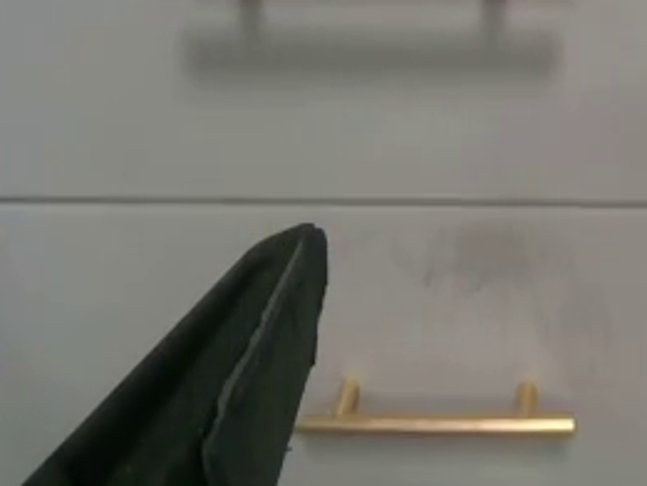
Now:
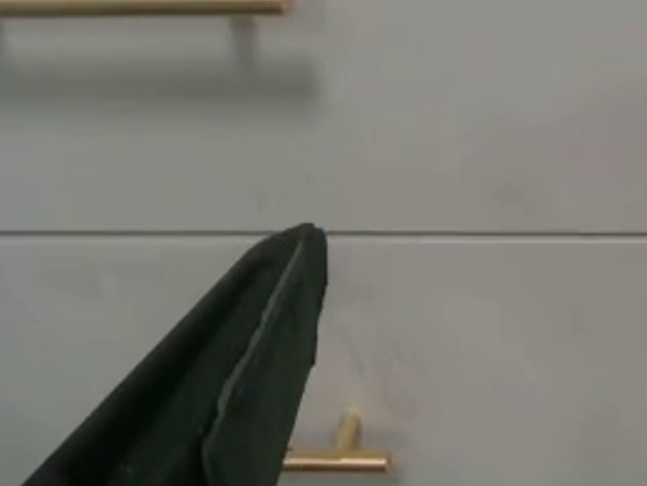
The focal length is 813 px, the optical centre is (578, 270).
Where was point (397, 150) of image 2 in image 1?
[621, 121]
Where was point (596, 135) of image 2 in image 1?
out of view
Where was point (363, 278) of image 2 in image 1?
[563, 249]
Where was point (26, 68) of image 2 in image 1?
[281, 41]
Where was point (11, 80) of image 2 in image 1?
[265, 53]
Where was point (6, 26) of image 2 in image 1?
out of view
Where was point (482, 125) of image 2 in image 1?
out of view
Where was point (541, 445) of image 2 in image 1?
out of view
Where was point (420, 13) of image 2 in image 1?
out of view
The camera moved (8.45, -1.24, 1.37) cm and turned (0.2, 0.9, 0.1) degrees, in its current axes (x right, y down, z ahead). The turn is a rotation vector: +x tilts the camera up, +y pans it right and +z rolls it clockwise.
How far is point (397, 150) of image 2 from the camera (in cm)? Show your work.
In image 1: (621, 121)
Lens distortion: small
Corrected for the turn = (621, 121) rotated by (-0.2, -0.9, -0.1) degrees = (608, 124)
Shift in x = 608 − 397 = 211 px
Pixels from centre = 608 − 578 = 30 px
Depth = (focal length × move right − pixels from centre × move ahead) ÷ shift = (813 × 8.45 − 30 × 1.37) ÷ 211 = (6869.85 − 41.1) ÷ 211 = 6828.75 ÷ 211 = 32.4 cm
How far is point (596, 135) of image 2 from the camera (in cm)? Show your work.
In image 1: out of view, so can't triangulate
Estimated depth ≈ 32.2 cm
